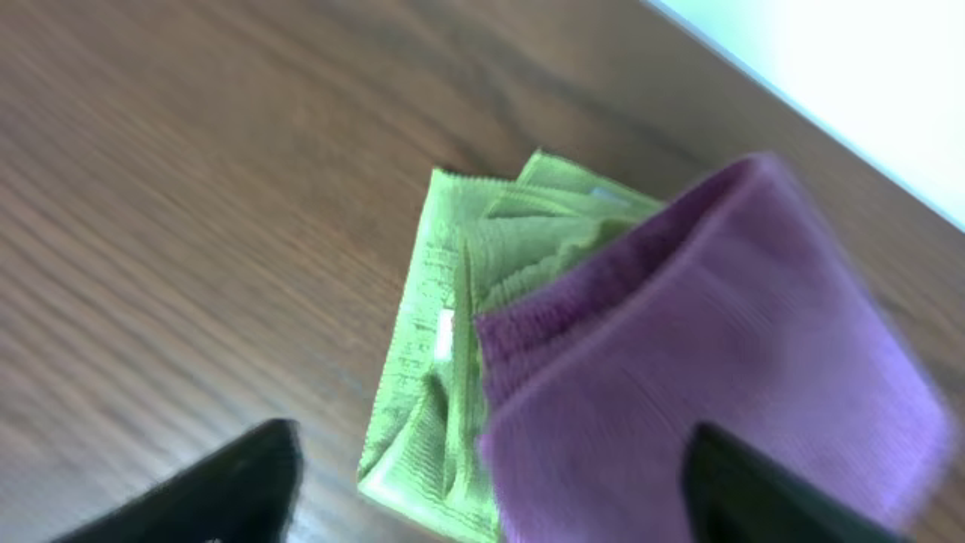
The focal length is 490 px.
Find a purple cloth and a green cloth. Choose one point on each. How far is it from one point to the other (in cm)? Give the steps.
Purple cloth: at (712, 325), depth: about 15.8 cm
Green cloth: at (507, 233), depth: about 19.2 cm
Gap in the image plane: about 7.2 cm
Depth gap = 19.2 - 15.8 = 3.4 cm
Straight-line distance = sqrt(gap in the image plane^2 + depth gap^2) = sqrt(7.2^2 + 3.4^2) = 8.0 cm
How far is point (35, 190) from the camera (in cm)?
21.3
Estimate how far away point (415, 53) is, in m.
0.250
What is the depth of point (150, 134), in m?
0.225
